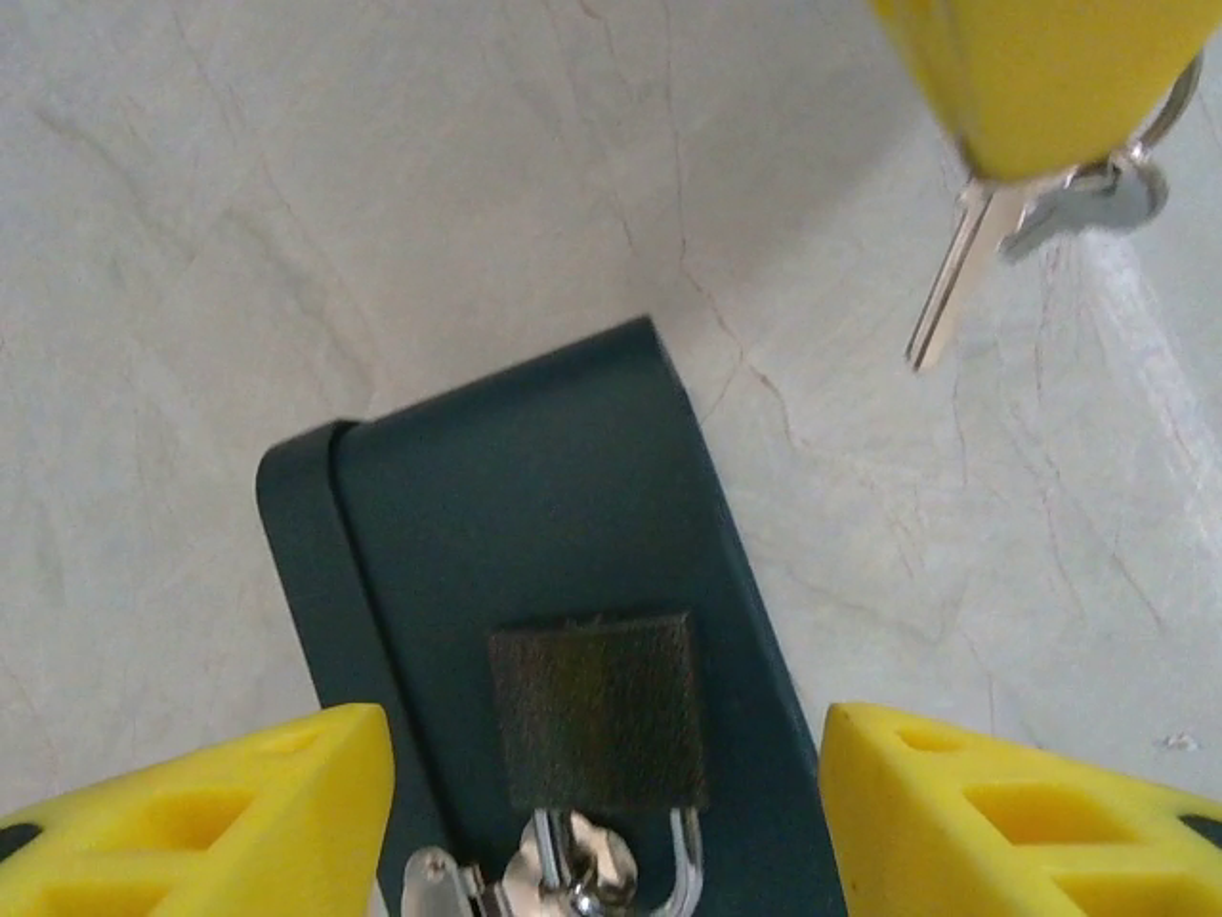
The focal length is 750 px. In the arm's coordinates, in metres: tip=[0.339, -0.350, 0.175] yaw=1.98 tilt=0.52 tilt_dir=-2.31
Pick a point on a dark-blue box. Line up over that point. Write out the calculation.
Dark-blue box: pixel (516, 516)
Where the gripper would land: (643, 686)
Gap right in the picture ~ -0.022 m
Gap up in the picture ~ 0.026 m
Picture right, in the arm's axes = (cos(yaw), sin(yaw)) = (cos(1.98), sin(1.98)) = (-0.398, 0.917)
Picture up, in the arm's axes = (-sin(yaw), cos(yaw)) = (-0.917, -0.398)
Move = gap right * picture right + gap up * picture up = -0.022 * (-0.398, 0.917) + 0.026 * (-0.917, -0.398) = (-0.015, -0.031) m
Goal = tip + move = (0.339, -0.350) + (-0.015, -0.031) = (0.324, -0.381) m
Length of the move = sqrt((-0.015)**2 + (-0.031)**2) = 0.034 m
Lined up to begin with (within 0.02 m)? 0.034 >= 0.02, so no
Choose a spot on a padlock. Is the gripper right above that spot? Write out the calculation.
Padlock: pixel (583, 860)
Where the gripper would land: (643, 686)
Gap right in the picture ~ -0.010 m
Gap up in the picture ~ -0.031 m
Picture right, in the arm's axes = (cos(yaw), sin(yaw)) = (cos(1.98), sin(1.98)) = (-0.398, 0.917)
Picture up, in the arm's axes = (-sin(yaw), cos(yaw)) = (-0.917, -0.398)
Move = gap right * picture right + gap up * picture up = -0.010 * (-0.398, 0.917) + (-0.031) * (-0.917, -0.398) = (0.032, 0.003) m
Goal = tip + move = (0.339, -0.350) + (0.032, 0.003) = (0.371, -0.347) m
Length of the move = sqrt(0.032**2 + 0.003**2) = 0.032 m
Lined up (within 0.02 m)? 0.032 >= 0.02, so no
